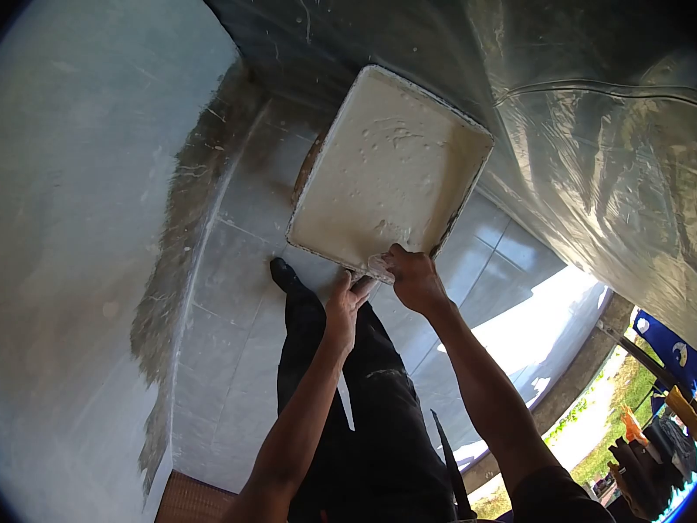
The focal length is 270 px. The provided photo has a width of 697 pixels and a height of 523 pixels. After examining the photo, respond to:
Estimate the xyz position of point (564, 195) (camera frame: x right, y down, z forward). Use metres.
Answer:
(0.488, -0.151, 0.444)

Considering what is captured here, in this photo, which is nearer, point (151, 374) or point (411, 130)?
point (411, 130)

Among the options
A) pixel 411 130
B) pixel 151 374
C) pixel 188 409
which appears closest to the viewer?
pixel 411 130

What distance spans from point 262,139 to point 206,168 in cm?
29.3

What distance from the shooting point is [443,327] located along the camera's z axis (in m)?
0.372

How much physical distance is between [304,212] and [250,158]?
22.54 inches

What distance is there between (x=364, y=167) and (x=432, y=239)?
192mm

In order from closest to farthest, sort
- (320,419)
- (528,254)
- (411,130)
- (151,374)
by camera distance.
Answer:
(320,419)
(411,130)
(151,374)
(528,254)

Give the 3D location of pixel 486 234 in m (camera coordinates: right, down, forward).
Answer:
(0.611, -0.120, 1.067)

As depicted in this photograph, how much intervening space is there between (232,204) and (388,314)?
0.780 meters

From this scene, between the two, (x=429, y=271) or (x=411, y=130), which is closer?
(x=429, y=271)

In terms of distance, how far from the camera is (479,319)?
1.187 metres

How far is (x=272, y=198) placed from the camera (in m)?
0.939

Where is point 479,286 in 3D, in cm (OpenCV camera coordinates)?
(61.2, 11.5, 114.4)

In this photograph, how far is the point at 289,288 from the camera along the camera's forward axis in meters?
0.971

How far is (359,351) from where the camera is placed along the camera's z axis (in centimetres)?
77.9

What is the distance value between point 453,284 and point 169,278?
1.160 metres

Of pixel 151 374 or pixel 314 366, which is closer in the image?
pixel 314 366

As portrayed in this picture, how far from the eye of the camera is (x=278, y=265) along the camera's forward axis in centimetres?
97.9

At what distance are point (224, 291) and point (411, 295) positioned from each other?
2.898ft

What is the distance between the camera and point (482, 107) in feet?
1.072

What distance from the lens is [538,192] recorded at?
523 millimetres

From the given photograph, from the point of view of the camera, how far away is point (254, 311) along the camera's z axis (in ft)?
3.487
